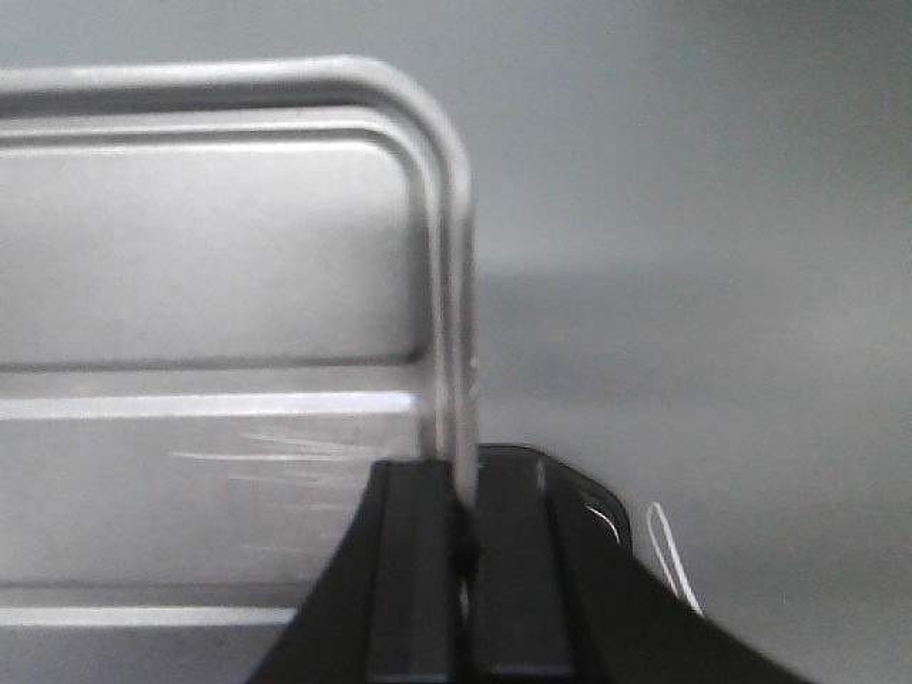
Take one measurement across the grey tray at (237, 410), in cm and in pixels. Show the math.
True size ≈ 10.1 cm
Opposite edges: (237, 64), (237, 637)
Size in pixels = 637 - 64 = 573 px
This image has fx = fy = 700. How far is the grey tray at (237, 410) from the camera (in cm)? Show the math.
Distance = focal length * true size / size in pixels = 700 * 10.1 / 573 = 12.3 cm
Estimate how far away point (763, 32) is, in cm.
99.1
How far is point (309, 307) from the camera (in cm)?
11.7
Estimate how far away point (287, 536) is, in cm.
12.8
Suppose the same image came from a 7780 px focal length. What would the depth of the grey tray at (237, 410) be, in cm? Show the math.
Distance = focal length * true size / size in pixels = 7780 * 10.1 / 573 = 137.1 cm
